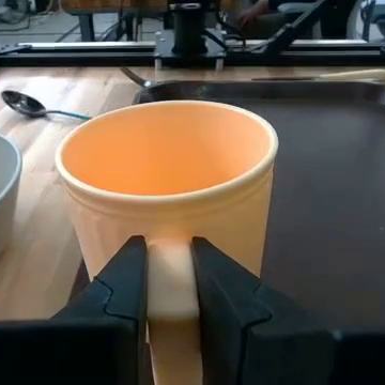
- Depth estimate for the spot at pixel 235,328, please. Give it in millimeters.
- 64 mm
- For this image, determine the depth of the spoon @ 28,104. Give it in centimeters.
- 45 cm
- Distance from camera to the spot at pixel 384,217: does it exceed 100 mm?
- Yes
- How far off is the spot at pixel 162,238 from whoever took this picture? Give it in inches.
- 4 in
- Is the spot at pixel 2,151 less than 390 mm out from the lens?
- Yes
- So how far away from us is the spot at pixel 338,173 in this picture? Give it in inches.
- 14 in
